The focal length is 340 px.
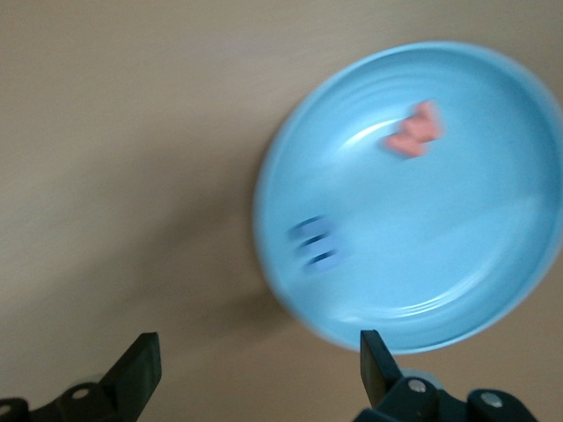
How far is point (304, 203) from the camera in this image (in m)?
0.22

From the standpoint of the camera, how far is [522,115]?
0.676 ft

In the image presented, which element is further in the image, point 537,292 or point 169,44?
point 537,292

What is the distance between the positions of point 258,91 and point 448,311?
7.86 inches

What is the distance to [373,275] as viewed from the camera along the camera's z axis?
23.8cm

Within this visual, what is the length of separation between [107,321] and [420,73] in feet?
0.86

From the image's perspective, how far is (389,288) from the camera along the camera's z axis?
241 millimetres

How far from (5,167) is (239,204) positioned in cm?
14.5

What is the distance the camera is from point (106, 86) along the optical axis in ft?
0.66

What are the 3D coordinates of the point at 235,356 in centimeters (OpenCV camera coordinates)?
(-3.6, 10.7, 25.2)

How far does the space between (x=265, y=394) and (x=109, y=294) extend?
0.455ft

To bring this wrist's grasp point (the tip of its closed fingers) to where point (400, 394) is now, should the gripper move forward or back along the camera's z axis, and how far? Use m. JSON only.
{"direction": "back", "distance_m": 0.063}

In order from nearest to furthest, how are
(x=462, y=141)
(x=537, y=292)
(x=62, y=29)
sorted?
(x=62, y=29), (x=462, y=141), (x=537, y=292)

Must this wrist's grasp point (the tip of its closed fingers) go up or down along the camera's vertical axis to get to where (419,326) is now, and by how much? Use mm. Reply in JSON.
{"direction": "down", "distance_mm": 22}

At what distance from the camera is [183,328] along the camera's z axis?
0.24m

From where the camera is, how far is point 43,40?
192 mm

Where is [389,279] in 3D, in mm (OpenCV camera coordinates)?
(74, 47, 239)

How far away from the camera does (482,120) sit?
213 millimetres

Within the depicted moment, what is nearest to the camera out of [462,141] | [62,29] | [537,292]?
[62,29]

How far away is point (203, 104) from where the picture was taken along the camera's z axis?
20.6cm

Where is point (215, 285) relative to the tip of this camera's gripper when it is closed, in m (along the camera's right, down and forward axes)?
(-0.036, -0.009, 0.073)

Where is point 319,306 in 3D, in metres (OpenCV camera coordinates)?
(0.025, 0.064, 0.231)

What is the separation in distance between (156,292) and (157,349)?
0.303 ft

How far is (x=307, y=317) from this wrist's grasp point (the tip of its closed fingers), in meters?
0.07

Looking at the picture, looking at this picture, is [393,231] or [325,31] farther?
[393,231]

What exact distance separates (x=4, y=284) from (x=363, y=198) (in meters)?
0.25
